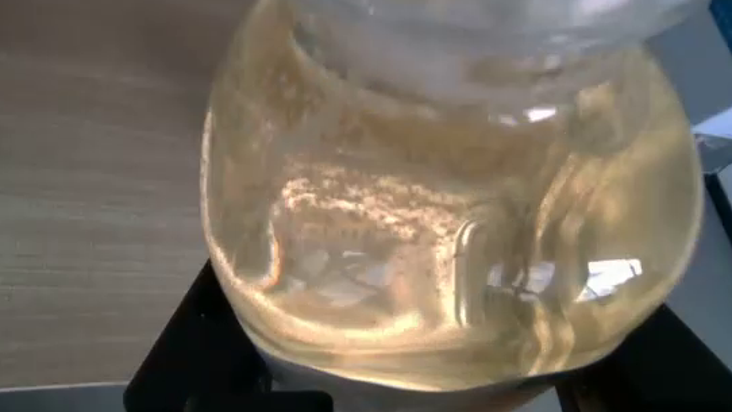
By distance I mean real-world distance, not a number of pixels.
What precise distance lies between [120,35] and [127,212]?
19.6 centimetres

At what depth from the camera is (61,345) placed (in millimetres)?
310

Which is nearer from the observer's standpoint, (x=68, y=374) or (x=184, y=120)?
(x=68, y=374)

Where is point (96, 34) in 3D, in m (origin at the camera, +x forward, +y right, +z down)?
(0.424, -0.266, -0.169)

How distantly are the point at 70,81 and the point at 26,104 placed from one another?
0.042m

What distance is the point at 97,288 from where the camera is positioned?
1.095 feet

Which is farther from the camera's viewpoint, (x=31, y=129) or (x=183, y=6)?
(x=183, y=6)

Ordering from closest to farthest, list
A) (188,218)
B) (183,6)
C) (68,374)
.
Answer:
(68,374) → (188,218) → (183,6)

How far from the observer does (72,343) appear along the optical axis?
313mm

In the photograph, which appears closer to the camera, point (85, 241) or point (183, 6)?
point (85, 241)

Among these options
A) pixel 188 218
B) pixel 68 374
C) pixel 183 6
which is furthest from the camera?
pixel 183 6

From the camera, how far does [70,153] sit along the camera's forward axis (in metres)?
0.367

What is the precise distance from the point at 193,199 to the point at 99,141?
0.095m

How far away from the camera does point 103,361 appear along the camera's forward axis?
1.038ft

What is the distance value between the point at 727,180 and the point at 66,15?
2336 millimetres

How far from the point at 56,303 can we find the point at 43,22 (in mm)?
273

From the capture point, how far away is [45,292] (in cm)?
31.9

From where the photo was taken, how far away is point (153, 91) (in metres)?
0.423

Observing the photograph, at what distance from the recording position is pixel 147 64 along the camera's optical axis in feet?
1.423

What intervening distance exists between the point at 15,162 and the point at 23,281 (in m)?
0.100

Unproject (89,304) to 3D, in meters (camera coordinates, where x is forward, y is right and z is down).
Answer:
(0.328, -0.209, 0.075)

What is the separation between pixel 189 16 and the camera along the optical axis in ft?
1.572

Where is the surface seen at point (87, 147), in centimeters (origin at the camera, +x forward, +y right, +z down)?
(37.4, -24.2, -5.0)
